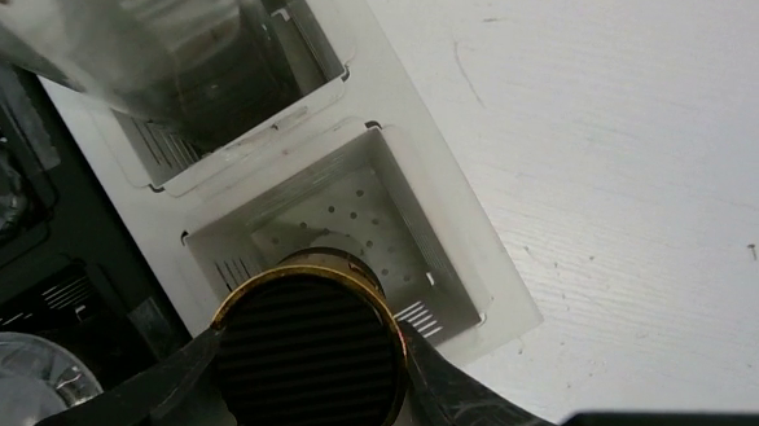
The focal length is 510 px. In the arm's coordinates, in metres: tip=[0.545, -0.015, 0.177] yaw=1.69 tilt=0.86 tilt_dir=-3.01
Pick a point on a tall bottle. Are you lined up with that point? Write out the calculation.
Tall bottle: at (306, 365)
Going straight down, the gripper lands at: (316, 329)
Gap right in the picture ≈ 0.000 m
Gap up in the picture ≈ -0.004 m
Picture right, in the arm's axes = (cos(yaw), sin(yaw)) = (cos(1.69), sin(1.69)) = (-0.119, 0.993)
Picture up, in the arm's axes = (-sin(yaw), cos(yaw)) = (-0.993, -0.119)
Move = gap right · picture right + gap up · picture up = 0.000 · (-0.119, 0.993) + (-0.004) · (-0.993, -0.119) = (0.004, 0.000) m
Target = tip + move = (0.545, -0.015) + (0.004, 0.000) = (0.549, -0.015) m
Distance to move = √(0.004² + 0.000²) = 0.004 m
Lined up (within 0.02 m)? 0.004 < 0.02, so yes
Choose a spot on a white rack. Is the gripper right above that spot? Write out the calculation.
White rack: at (481, 307)
Going straight down, the gripper lands at: (316, 329)
Gap right in the picture ≈ 0.054 m
Gap up in the picture ≈ 0.005 m
Picture right, in the arm's axes = (cos(yaw), sin(yaw)) = (cos(1.69), sin(1.69)) = (-0.119, 0.993)
Picture up, in the arm's axes = (-sin(yaw), cos(yaw)) = (-0.993, -0.119)
Move = gap right · picture right + gap up · picture up = 0.054 · (-0.119, 0.993) + 0.005 · (-0.993, -0.119) = (-0.011, 0.053) m
Target = tip + move = (0.545, -0.015) + (-0.011, 0.053) = (0.534, 0.038) m
Distance to move = √((-0.011)² + 0.053²) = 0.054 m
Lined up (within 0.02 m)? 0.054 ≥ 0.02, so no
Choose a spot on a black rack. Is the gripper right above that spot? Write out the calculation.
Black rack: at (84, 282)
Going straight down, the gripper lands at: (316, 329)
Gap right in the picture ≈ -0.084 m
Gap up in the picture ≈ 0.013 m
Picture right, in the arm's axes = (cos(yaw), sin(yaw)) = (cos(1.69), sin(1.69)) = (-0.119, 0.993)
Picture up, in the arm's axes = (-sin(yaw), cos(yaw)) = (-0.993, -0.119)
Move = gap right · picture right + gap up · picture up = -0.084 · (-0.119, 0.993) + 0.013 · (-0.993, -0.119) = (-0.003, -0.085) m
Target = tip + move = (0.545, -0.015) + (-0.003, -0.085) = (0.542, -0.100) m
Distance to move = √((-0.003)² + (-0.085)²) = 0.085 m
Lined up (within 0.02 m)? 0.085 ≥ 0.02, so no
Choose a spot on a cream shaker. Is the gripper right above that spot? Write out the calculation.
Cream shaker: at (124, 22)
Going straight down, the gripper lands at: (316, 329)
Gap right in the picture ≈ -0.037 m
Gap up in the picture ≈ 0.071 m
Picture right, in the arm's axes = (cos(yaw), sin(yaw)) = (cos(1.69), sin(1.69)) = (-0.119, 0.993)
Picture up, in the arm's axes = (-sin(yaw), cos(yaw)) = (-0.993, -0.119)
Move = gap right · picture right + gap up · picture up = -0.037 · (-0.119, 0.993) + 0.071 · (-0.993, -0.119) = (-0.066, -0.045) m
Target = tip + move = (0.545, -0.015) + (-0.066, -0.045) = (0.479, -0.060) m
Distance to move = √((-0.066)² + (-0.045)²) = 0.080 m
Lined up (within 0.02 m)? 0.080 ≥ 0.02, so no
